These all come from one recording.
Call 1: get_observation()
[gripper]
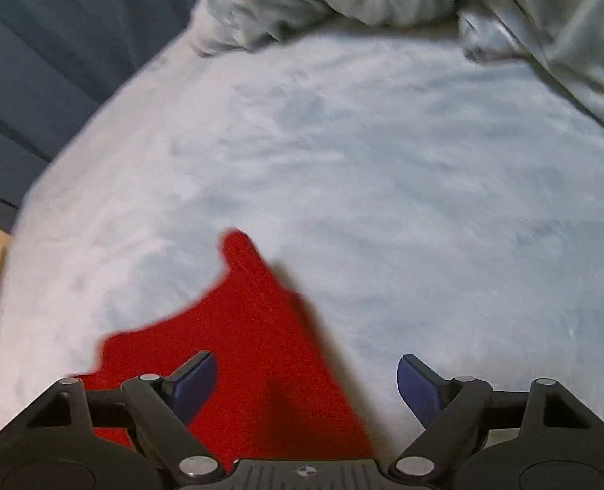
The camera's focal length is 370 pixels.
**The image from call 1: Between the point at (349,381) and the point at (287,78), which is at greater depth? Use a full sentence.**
When the point at (349,381) and the point at (287,78) are compared by camera distance, the farther is the point at (287,78).

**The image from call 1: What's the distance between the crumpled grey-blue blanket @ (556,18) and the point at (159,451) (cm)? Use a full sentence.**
The segment joining the crumpled grey-blue blanket @ (556,18) and the point at (159,451) has a length of 33.0 cm.

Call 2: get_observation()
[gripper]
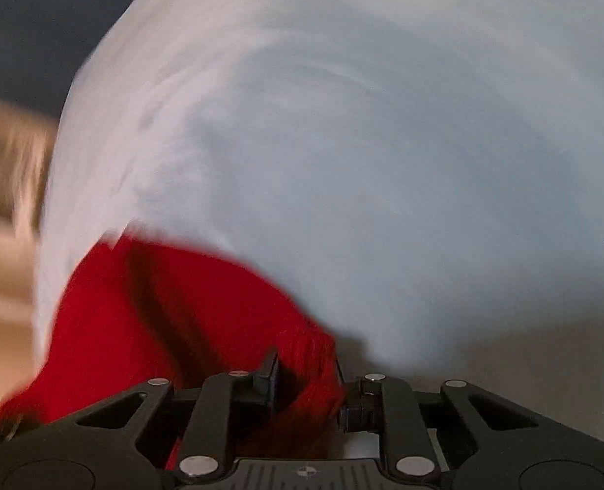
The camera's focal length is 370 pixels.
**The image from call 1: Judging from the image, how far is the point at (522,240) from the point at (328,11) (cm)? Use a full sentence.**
Going straight from the point at (522,240) to the point at (328,11) covers 45.6 cm.

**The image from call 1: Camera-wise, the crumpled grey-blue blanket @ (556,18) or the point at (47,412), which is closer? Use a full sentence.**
The nearer to the camera, of the crumpled grey-blue blanket @ (556,18) and the point at (47,412), is the point at (47,412).

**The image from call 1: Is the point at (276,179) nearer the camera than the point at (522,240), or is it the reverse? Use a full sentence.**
Of the point at (276,179) and the point at (522,240), the one in front from the camera's view is the point at (522,240).

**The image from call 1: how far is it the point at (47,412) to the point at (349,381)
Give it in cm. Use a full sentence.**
Between the point at (47,412) and the point at (349,381), the distance is 17.6 cm.

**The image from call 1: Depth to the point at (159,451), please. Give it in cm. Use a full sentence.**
Relative to the camera, the point at (159,451) sits at a depth of 5.9 cm.

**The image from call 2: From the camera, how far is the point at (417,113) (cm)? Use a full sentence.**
The point at (417,113) appears at a camera distance of 19.1 cm.

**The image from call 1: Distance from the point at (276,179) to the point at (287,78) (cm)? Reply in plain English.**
Straight-line distance, the point at (287,78) to the point at (276,179): 18.9 cm.

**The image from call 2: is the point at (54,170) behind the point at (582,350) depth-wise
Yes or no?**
Yes.

